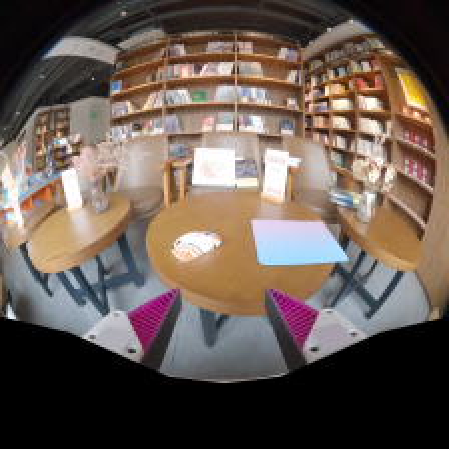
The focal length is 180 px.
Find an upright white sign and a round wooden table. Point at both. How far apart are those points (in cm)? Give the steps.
Upright white sign: pixel (213, 169), depth ≈ 118.2 cm
Round wooden table: pixel (237, 281), depth ≈ 34.2 cm
Offset across the image ≈ 50.7 cm
Depth offset = 118.2 - 34.2 = 84.0 cm
Total distance = √(offset across the image² + depth offset²) = √(50.7² + 84.0²) = 98.1 cm
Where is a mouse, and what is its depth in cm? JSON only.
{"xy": [195, 245], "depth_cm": 40.5}
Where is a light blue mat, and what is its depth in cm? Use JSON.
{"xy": [295, 243], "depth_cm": 45.2}
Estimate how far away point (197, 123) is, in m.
2.017
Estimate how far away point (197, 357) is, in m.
0.589
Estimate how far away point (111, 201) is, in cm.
71.2
